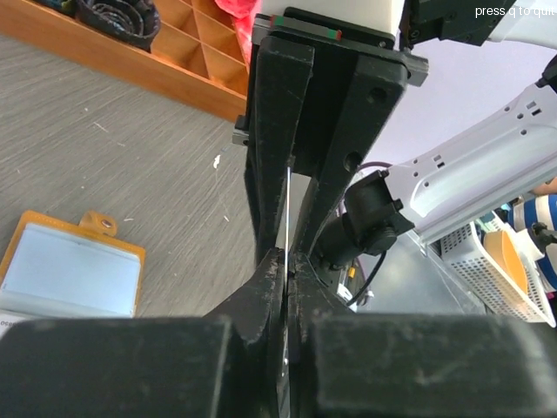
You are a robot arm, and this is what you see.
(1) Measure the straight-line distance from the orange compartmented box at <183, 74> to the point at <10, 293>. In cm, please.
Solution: 32.2 centimetres
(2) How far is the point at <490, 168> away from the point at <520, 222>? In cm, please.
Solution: 126.6 centimetres
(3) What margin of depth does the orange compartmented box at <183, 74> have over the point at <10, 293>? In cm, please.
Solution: 21.5 centimetres
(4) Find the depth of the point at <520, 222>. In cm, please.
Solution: 143.9 centimetres
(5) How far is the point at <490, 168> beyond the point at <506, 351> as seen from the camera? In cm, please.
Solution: 37.2 centimetres
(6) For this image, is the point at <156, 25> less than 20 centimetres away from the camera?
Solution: nope
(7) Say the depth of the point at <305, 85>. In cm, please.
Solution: 15.4 centimetres
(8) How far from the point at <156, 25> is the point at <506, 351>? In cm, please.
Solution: 50.9 centimetres
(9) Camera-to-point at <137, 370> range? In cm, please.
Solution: 3.1 centimetres
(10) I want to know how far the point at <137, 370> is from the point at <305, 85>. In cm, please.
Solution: 14.0 centimetres
